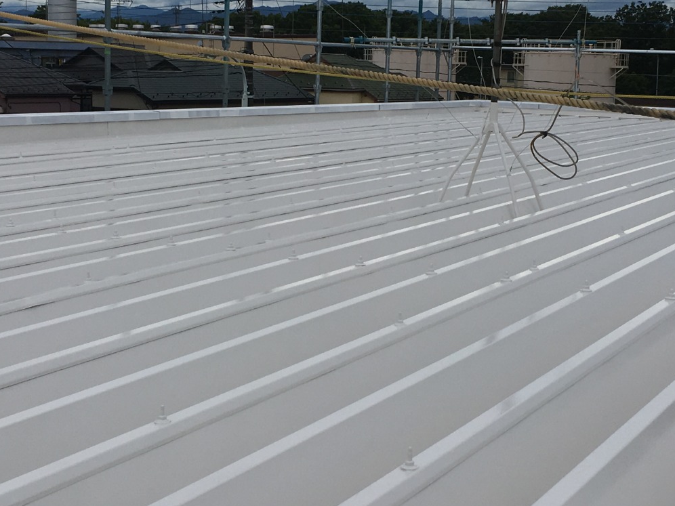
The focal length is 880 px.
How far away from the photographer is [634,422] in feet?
5.24

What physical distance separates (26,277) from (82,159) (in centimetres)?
203

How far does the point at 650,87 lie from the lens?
13510 mm

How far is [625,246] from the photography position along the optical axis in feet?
9.65

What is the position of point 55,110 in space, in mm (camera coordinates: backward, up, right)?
(-17238, 2799, -5524)

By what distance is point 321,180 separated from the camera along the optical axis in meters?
3.86

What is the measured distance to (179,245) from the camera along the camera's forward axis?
2665 millimetres

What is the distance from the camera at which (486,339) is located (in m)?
2.01

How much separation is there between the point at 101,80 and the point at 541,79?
9.64 m

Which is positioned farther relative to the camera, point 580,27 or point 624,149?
point 580,27

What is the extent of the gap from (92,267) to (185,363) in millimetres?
764

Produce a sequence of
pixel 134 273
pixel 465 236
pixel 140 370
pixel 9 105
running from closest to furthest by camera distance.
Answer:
pixel 140 370 → pixel 134 273 → pixel 465 236 → pixel 9 105

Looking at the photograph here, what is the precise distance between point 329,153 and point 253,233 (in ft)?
6.30

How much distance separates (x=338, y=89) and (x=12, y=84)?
21.8 feet

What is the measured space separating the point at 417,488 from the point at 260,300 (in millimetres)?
928

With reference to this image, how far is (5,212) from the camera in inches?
119

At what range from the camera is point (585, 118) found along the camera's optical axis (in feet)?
25.3

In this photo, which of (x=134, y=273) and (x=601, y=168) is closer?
(x=134, y=273)

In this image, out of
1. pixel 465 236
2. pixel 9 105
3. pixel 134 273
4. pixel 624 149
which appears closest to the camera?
pixel 134 273

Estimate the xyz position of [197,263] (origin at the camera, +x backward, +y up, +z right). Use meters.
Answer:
(-2.48, -0.03, -0.39)

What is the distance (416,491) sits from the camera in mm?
1353

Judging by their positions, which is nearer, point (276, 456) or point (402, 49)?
point (276, 456)

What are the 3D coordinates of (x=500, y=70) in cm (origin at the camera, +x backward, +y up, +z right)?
(-373, 77, 69)
